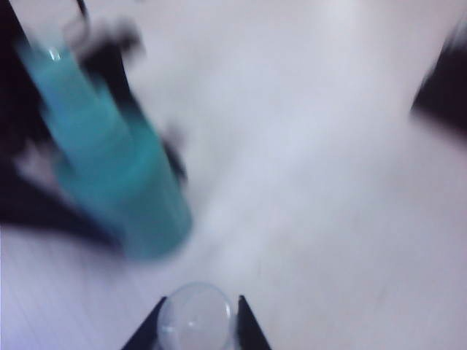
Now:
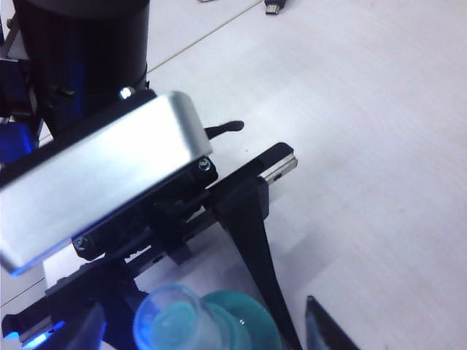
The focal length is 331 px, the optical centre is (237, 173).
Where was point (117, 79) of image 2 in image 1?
moved
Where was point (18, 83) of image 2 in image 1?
moved
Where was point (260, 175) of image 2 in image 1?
moved
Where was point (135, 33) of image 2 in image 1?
moved
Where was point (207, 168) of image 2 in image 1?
moved
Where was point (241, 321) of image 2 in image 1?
moved
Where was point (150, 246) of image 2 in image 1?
moved
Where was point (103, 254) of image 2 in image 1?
moved
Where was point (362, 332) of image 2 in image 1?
[236, 251]
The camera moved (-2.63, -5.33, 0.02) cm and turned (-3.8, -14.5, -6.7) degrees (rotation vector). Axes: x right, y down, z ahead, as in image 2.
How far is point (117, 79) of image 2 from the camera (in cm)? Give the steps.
Match in image 1: it moved, so can't triangulate
Depth by eye ≈ 15.9 cm
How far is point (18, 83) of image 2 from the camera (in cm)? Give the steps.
Match in image 1: it moved, so can't triangulate
Depth by eye ≈ 15.2 cm
